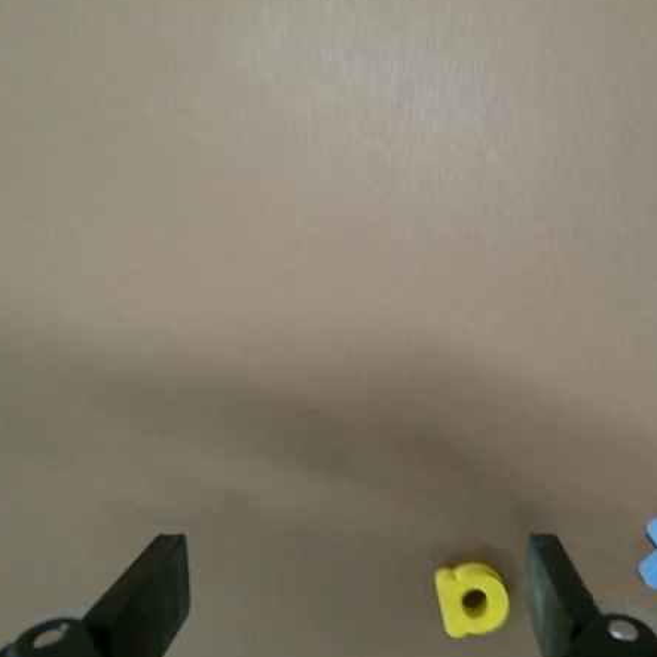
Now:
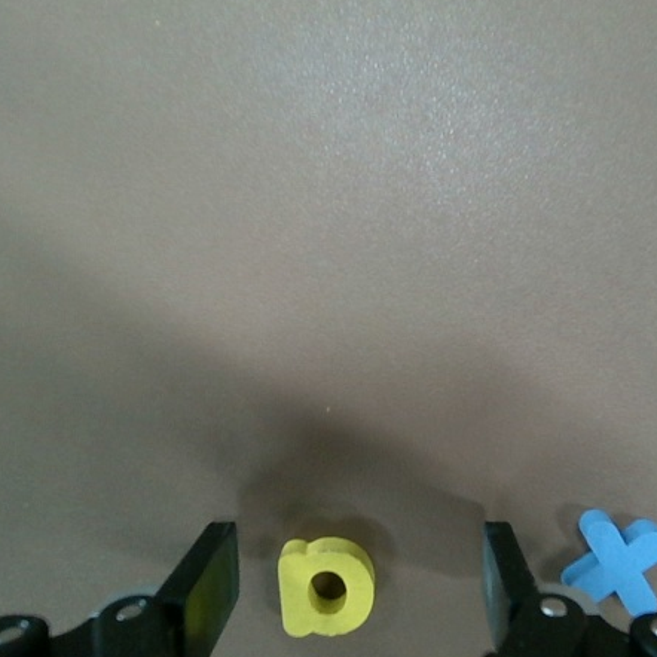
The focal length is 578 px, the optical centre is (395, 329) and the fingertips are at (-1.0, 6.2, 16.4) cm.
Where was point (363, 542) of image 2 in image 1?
[493, 564]
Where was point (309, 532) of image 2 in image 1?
[454, 560]
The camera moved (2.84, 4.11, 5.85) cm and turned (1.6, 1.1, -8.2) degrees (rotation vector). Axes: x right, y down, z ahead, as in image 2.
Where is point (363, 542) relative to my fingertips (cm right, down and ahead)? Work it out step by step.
Same point in image 1: (493, 564)
Lens distortion: small
With the camera's turn undone = (493, 564) rotated by (-1.6, -1.1, 8.2) degrees = (447, 593)
Parallax in x = 447 - 363 = 84 px
Pixels from centre = 447 - 395 = 52 px
Depth = (focal length × move right - pixels from centre × move ahead) / parallax = (578 × 2.84 - 52 × 5.85) / 84 = (1641.52 - 304.2) / 84 = 1337.32 / 84 = 15.9 cm
Right of the camera = (x - centre x) × depth / focal length = (363 - 395) × 15.9 / 578 = -0.9 cm
Down from the camera = (y - centre y) × depth / focal length = (542 - 329) × 15.9 / 578 = 5.9 cm
Offset = (right, down, depth) - fingertips = (-0.9, 5.9, 15.9) - (-1.0, 6.2, 16.4) = (0.1, -0.3, -0.5) cm
Between the fingers? yes
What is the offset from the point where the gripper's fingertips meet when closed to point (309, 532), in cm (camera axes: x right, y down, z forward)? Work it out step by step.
Same point in image 1: (454, 560)
Lens distortion: small
With the camera's turn undone = (454, 560) rotated by (-1.6, -1.1, 8.2) degrees = (408, 584)
Parallax in x = 408 - 309 = 99 px
Pixels from centre = 408 - 395 = 13 px
Depth = (focal length × move right - pixels from centre × move ahead) / parallax = (578 × 2.84 - 13 × 5.85) / 99 = (1641.52 - 76.05) / 99 = 1565.47 / 99 = 15.8 cm
Right of the camera = (x - centre x) × depth / focal length = (309 - 395) × 15.8 / 578 = -2.4 cm
Down from the camera = (y - centre y) × depth / focal length = (532 - 329) × 15.8 / 578 = 5.5 cm
Offset = (right, down, depth) - fingertips = (-2.4, 5.5, 15.8) - (-1.0, 6.2, 16.4) = (-1.4, -0.7, -0.6) cm
Between the fingers? yes
